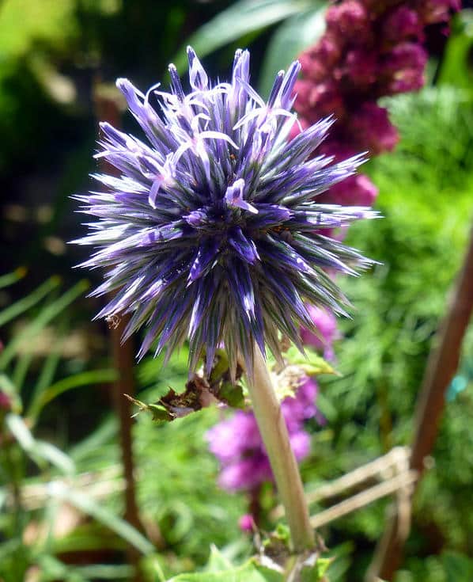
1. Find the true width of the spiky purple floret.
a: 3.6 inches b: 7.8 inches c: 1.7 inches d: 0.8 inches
c
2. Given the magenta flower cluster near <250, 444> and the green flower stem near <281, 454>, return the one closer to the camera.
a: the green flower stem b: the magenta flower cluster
a
